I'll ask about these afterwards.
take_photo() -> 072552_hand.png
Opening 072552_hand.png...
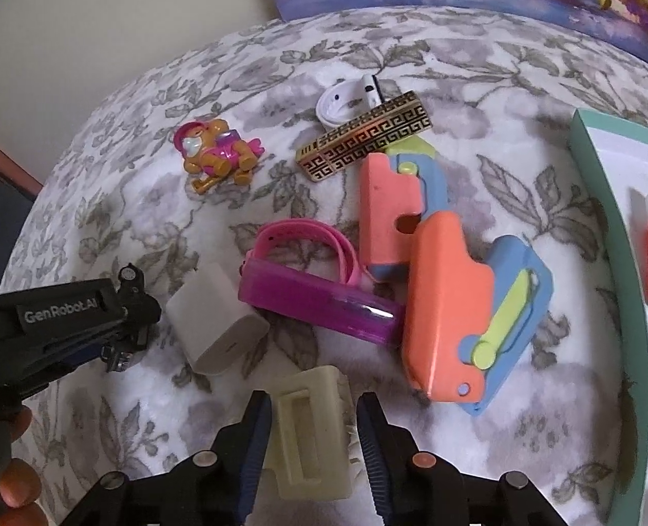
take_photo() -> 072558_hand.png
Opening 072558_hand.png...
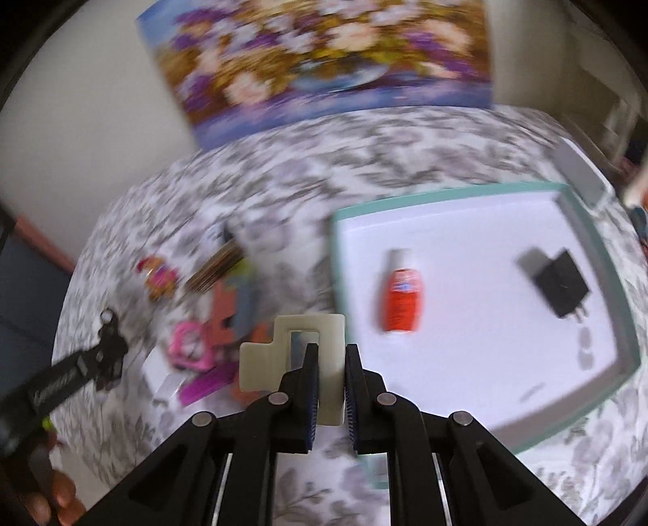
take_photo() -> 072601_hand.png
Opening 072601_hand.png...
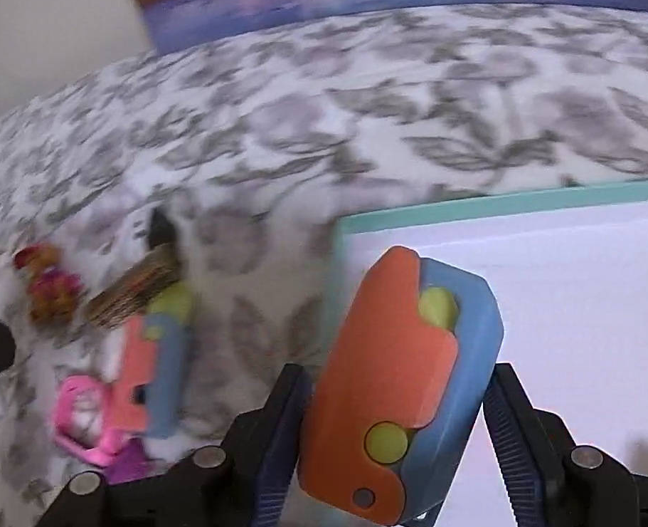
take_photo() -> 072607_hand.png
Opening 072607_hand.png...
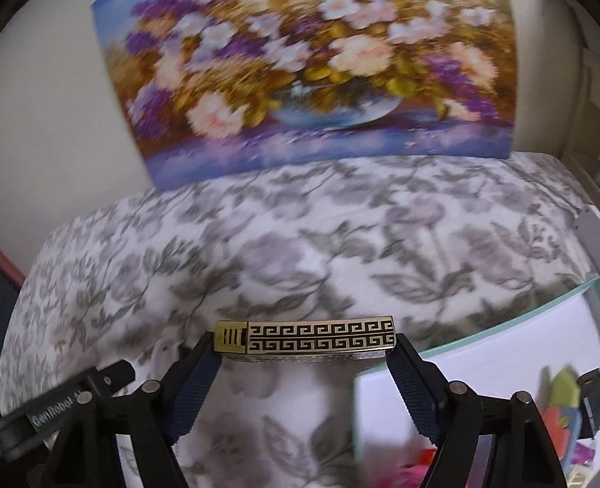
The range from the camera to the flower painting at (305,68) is 10.2in.
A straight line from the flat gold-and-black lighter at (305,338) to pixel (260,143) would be 11.6in long.
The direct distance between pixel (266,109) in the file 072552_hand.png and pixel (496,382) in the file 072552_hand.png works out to 10.0in.
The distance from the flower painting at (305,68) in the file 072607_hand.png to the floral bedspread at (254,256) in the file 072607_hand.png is 9.2in.
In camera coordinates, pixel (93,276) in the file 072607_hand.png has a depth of 11.6in.
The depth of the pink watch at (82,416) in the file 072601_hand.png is 9.5in.
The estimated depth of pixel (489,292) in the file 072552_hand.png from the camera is 4.2in.
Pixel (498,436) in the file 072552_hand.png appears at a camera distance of 4.1in.
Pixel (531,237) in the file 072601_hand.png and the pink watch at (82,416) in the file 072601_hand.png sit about 11.5in from each other.
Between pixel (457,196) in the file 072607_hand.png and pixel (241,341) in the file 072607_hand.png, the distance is 11.1in.
